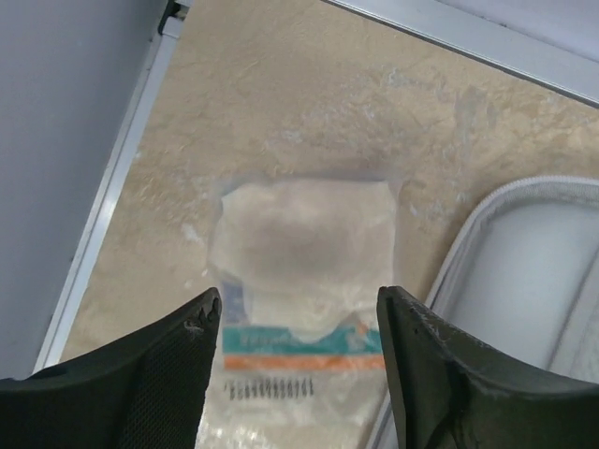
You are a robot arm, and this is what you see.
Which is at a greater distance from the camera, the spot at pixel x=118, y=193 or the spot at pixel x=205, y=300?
The spot at pixel x=118, y=193.
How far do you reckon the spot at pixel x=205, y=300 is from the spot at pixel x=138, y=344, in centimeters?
3.8 cm.
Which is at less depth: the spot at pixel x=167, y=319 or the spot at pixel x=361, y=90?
The spot at pixel x=167, y=319.
